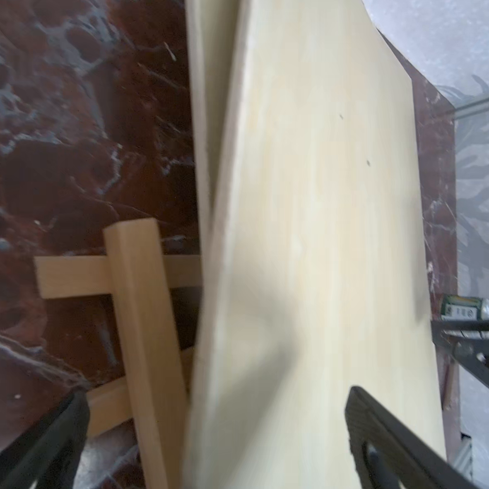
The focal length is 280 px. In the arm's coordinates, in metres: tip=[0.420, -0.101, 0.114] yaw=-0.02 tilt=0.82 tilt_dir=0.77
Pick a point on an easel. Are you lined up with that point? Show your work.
Easel: at (141, 341)
Going straight down, the gripper lands at: (153, 359)
Gap right in the picture ≈ -0.006 m
Gap up in the picture ≈ 0.009 m
Picture right, in the arm's axes = (cos(yaw), sin(yaw)) = (cos(-0.02), sin(-0.02)) = (1.000, -0.020)
Picture up, in the arm's axes = (-sin(yaw), cos(yaw)) = (0.020, 1.000)
Move = gap right * picture right + gap up * picture up = -0.006 * (1.000, -0.020) + 0.009 * (0.020, 1.000) = (-0.006, 0.009) m
Goal = tip + move = (0.420, -0.101) + (-0.006, 0.009) = (0.414, -0.092) m
Length of the move = sqrt((-0.006)^2 + 0.009^2) = 0.011 m
Lined up (within 0.02 m)? 0.011 < 0.02, so yes
